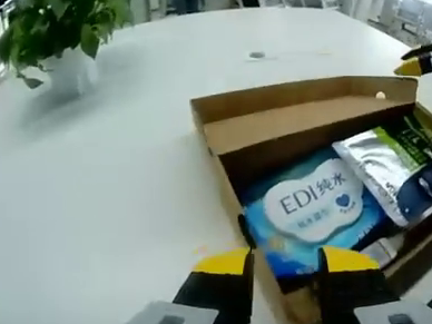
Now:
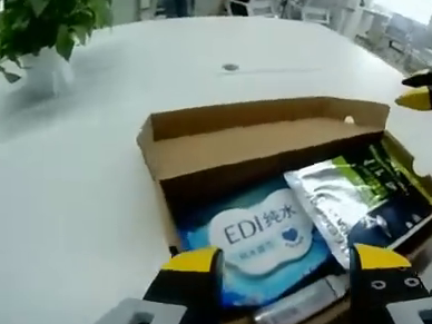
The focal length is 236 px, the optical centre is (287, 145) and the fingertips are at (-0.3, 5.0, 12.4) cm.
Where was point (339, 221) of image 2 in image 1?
[387, 184]
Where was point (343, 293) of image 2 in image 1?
[395, 254]
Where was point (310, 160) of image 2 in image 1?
[353, 131]
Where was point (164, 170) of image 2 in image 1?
[221, 146]
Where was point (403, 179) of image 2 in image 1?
out of view
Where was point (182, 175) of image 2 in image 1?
[239, 149]
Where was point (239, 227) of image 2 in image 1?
[295, 197]
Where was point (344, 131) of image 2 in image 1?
[379, 104]
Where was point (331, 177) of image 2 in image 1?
[374, 145]
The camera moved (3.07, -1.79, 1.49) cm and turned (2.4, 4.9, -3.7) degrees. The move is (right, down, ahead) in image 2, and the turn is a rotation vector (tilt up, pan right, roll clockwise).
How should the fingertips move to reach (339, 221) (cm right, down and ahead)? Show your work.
In image 1: (387, 184)
Lens distortion: too large to triangulate
Depth by eye ≈ 21.4 cm
Right of the camera ≈ 5.0 cm
Down from the camera ≈ 7.3 cm
Offset = (right, down, depth) − fingertips = (5.0, 7.3, 21.4) − (-0.3, 5.0, 12.4) = (5.3, 2.3, 9.0) cm
Between the fingers? no
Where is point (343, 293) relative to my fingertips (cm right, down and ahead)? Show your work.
In image 1: (395, 254)
Lens distortion: too large to triangulate
Depth by eye ≈ 19.4 cm
Right of the camera ≈ 5.5 cm
Down from the camera ≈ 14.6 cm
Offset = (right, down, depth) − fingertips = (5.5, 14.6, 19.4) − (-0.3, 5.0, 12.4) = (5.8, 9.6, 7.0) cm
Between the fingers? no
